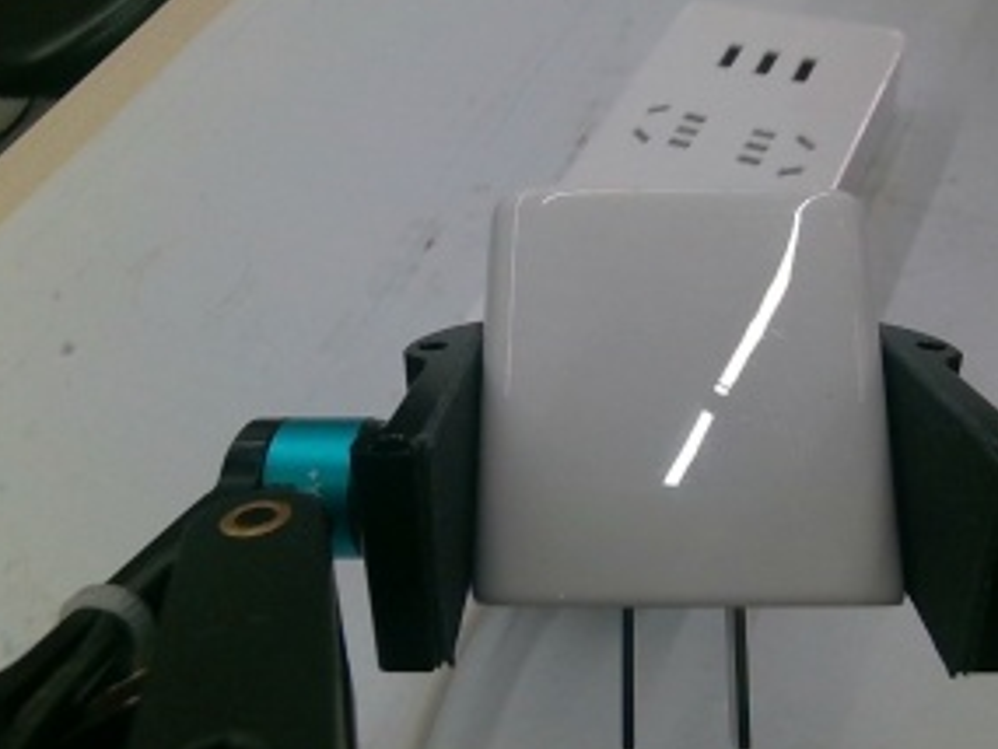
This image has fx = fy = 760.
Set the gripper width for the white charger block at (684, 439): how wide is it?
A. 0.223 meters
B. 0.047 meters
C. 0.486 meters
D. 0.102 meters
B.
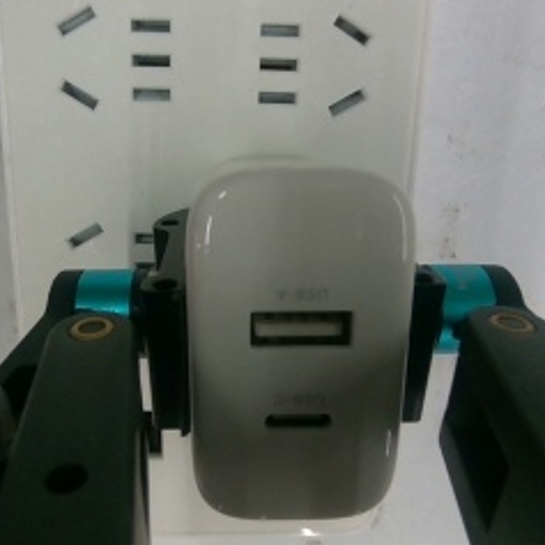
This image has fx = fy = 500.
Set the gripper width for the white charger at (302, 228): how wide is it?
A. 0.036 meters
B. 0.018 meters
A.
